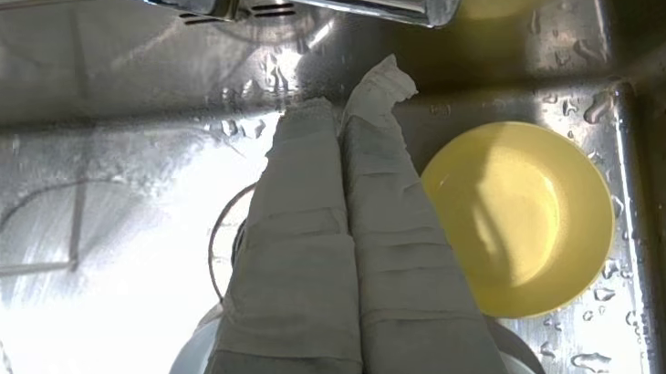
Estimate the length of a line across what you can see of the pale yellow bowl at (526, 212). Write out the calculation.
Real size ≈ 12.4 cm
Endpoints: (487, 125), (567, 301)
Size in the image = √((567 − 487)² + (301 − 125)²) = 193 px
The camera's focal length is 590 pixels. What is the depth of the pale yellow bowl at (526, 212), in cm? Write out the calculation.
Depth = focal length × real size / size in the image = 590 × 12.4 / 193 = 37.9 cm
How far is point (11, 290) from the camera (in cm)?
42.9
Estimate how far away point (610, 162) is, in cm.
39.3
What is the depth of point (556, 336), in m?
0.391
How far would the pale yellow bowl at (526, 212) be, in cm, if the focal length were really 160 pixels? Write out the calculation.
Depth = focal length × real size / size in the image = 160 × 12.4 / 193 = 10.3 cm
